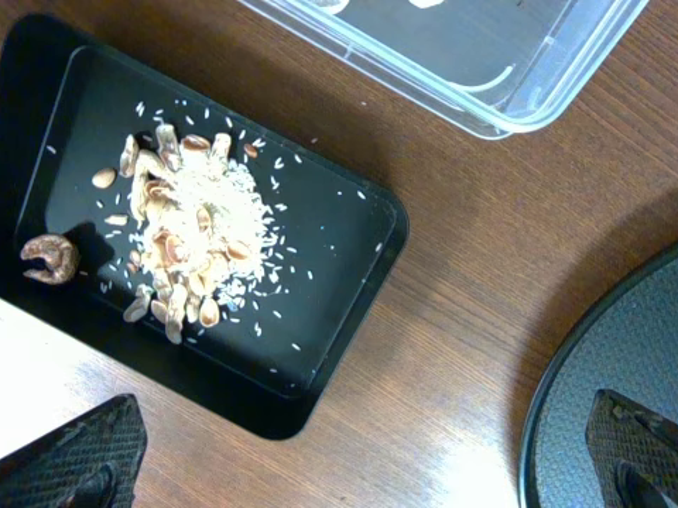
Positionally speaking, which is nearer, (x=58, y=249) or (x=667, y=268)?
(x=667, y=268)

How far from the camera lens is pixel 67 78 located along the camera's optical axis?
1.054 ft

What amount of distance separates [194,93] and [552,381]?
300 millimetres

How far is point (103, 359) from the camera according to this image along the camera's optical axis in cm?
36.9

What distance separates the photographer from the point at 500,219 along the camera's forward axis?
29.6cm

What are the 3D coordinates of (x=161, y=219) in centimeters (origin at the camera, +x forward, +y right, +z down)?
(32.2, -12.0, -2.4)

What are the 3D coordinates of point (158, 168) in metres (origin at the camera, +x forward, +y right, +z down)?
(0.315, -0.120, -0.057)

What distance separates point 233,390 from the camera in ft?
1.11

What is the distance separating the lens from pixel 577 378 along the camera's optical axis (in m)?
0.30

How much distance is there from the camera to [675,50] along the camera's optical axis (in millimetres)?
260

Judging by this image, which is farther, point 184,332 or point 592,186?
point 184,332

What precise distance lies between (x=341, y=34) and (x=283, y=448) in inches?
11.81

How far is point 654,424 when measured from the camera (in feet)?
0.24

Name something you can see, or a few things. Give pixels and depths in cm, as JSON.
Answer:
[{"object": "shallow black tray", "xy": [2, 141], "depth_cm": 31.2}]

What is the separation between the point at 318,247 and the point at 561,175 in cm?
16.6

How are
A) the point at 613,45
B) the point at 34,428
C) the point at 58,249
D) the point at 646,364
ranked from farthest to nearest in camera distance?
the point at 34,428 > the point at 58,249 > the point at 646,364 > the point at 613,45

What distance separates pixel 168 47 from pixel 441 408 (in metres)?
0.31

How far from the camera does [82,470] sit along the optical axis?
0.257ft
